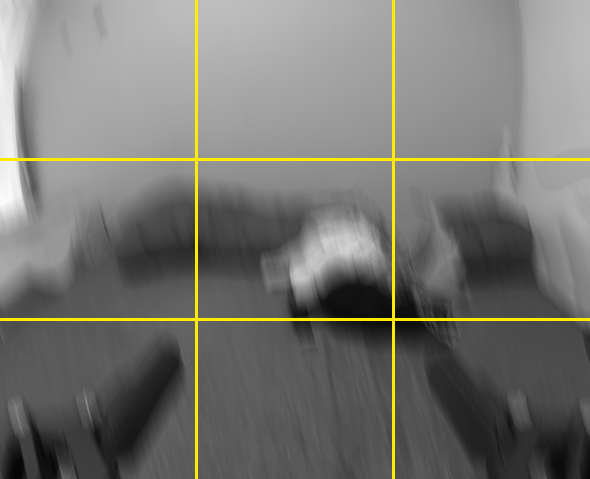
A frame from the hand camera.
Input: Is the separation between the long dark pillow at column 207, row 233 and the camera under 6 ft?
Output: yes
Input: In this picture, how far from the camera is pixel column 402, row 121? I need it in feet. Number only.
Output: 4
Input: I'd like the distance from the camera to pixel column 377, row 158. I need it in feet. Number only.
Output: 4
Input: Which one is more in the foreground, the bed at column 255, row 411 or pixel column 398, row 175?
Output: bed at column 255, row 411
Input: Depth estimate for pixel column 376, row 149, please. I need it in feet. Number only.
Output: 4
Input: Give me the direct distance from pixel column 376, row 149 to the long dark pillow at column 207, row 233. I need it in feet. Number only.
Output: 3
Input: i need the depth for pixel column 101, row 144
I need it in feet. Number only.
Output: 4
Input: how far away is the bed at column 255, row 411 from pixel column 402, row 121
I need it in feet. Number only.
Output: 4
